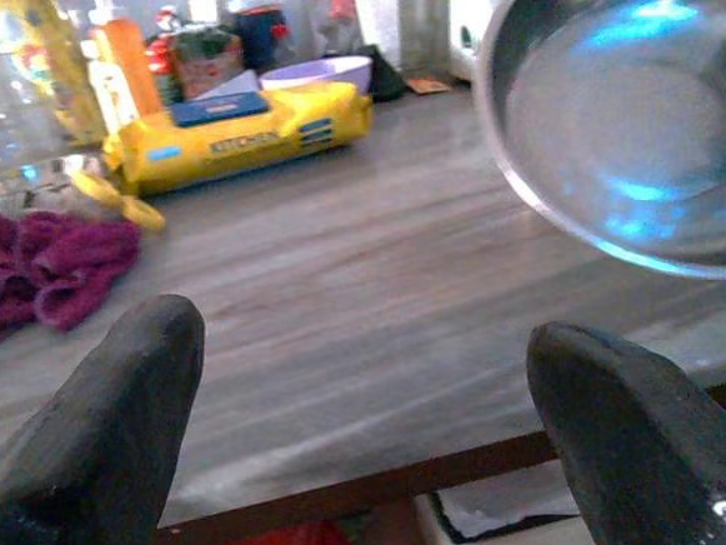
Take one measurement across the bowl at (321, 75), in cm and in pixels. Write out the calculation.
True size ≈ 13.4 cm
Endpoints: (263, 75), (370, 75)
Apparent size = 370 - 263 = 107 px
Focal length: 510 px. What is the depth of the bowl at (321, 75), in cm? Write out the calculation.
Distance from the camera = focal length × true size / apparent size = 510 × 13.4 / 107 = 63.9 cm
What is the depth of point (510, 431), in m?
0.20
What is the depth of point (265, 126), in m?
0.46
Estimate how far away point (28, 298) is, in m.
0.30
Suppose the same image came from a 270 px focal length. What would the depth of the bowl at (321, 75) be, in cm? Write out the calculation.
Distance from the camera = focal length × true size / apparent size = 270 × 13.4 / 107 = 33.8 cm
